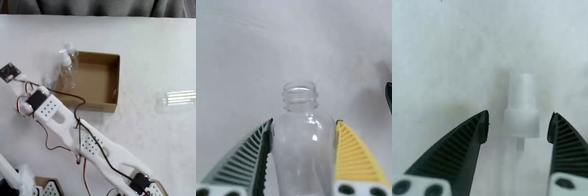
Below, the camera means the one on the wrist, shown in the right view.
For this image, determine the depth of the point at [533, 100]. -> About 13.9 centimetres.
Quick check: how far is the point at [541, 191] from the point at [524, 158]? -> ~2.6 centimetres
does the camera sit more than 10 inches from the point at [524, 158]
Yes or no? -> No
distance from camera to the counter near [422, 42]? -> 15.7 centimetres or so.
